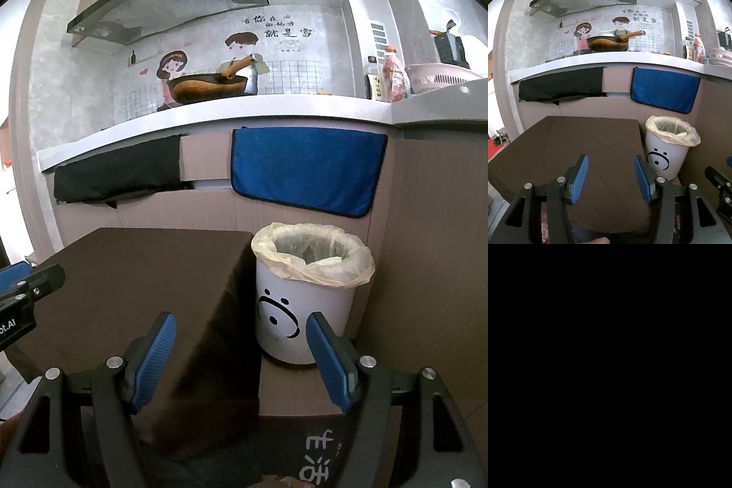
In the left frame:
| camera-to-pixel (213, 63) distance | 35.7 in |
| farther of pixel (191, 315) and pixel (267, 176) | Pixel (267, 176) |
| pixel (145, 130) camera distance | 21.6 in |
